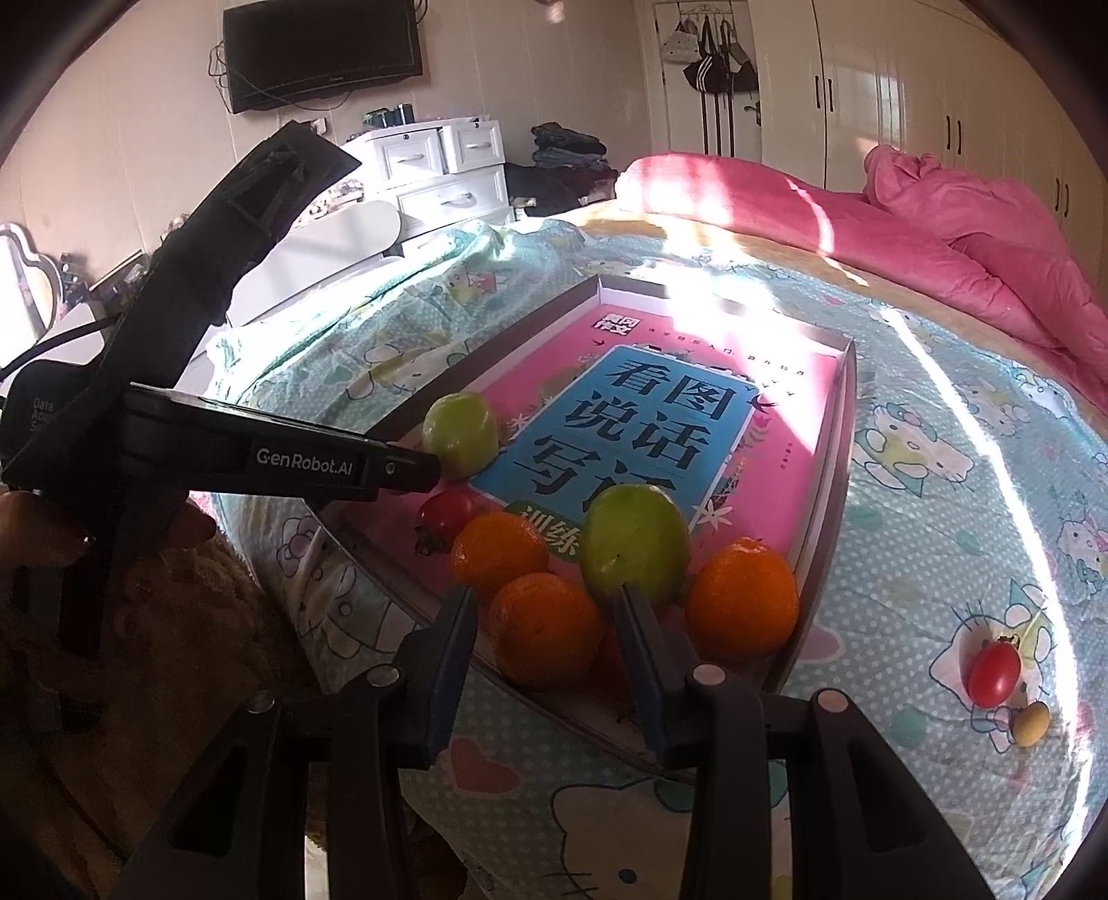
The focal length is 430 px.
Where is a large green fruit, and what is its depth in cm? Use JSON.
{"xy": [632, 536], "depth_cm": 14.5}
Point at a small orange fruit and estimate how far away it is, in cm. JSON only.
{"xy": [740, 604], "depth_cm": 12.4}
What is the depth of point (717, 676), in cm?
7.4
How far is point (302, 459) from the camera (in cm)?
9.6
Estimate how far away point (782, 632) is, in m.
0.118
